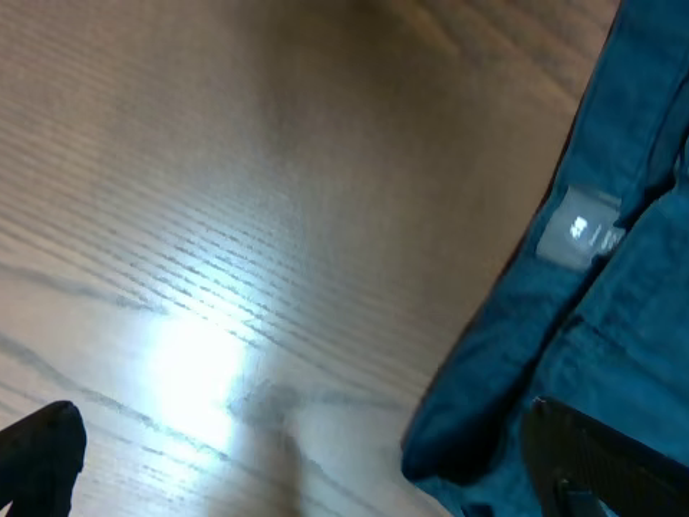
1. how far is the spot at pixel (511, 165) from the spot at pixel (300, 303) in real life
roughly 13.1 centimeters
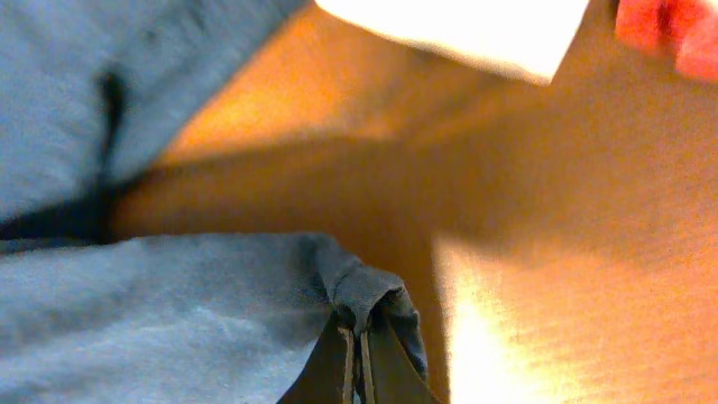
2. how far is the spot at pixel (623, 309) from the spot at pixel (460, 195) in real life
roughly 6.8 centimeters
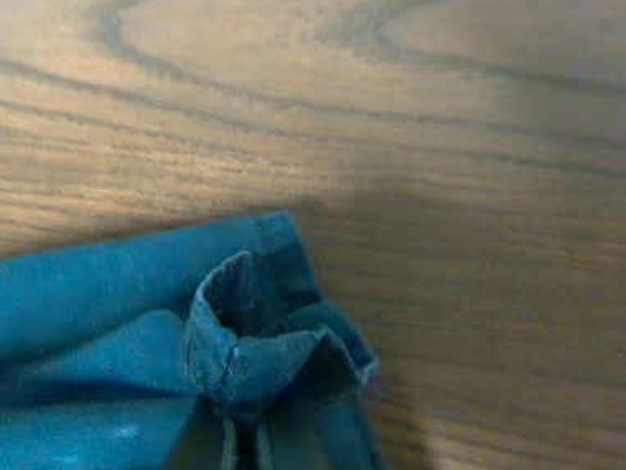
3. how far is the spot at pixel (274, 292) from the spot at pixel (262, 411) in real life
roughly 9.2 centimeters
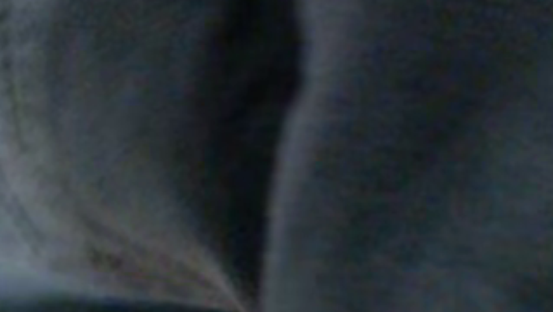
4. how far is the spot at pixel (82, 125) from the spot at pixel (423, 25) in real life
roughly 8.4 centimeters
